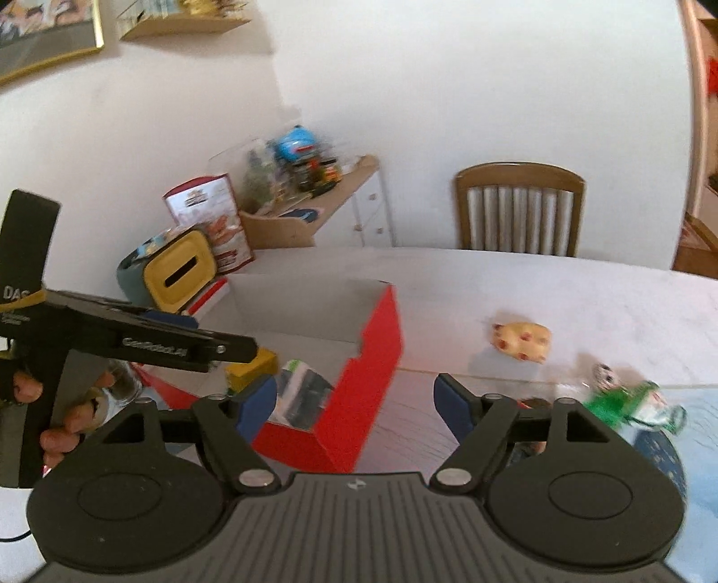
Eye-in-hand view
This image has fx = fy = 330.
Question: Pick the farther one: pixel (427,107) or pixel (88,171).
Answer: Pixel (427,107), it's more distant.

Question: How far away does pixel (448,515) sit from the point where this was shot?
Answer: 4.6 centimeters.

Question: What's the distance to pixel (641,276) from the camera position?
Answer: The depth is 44.3 centimeters.

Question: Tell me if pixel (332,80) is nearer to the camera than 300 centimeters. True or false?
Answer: True

